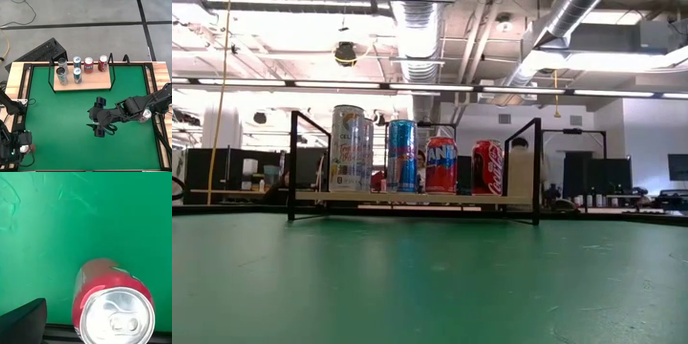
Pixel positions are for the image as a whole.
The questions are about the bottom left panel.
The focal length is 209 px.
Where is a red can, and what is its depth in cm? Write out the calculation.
Position in the image: (113, 311)
Edge pixels: (73, 308), (153, 308)
Size in the image = 153 - 73 = 80 px
True size ≈ 5.4 cm
Depth = focal length · true size / size in the image = 209 · 5.4 / 80 = 14.1 cm
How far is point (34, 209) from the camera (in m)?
0.223
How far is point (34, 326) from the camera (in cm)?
9.1
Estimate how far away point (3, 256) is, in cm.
22.6
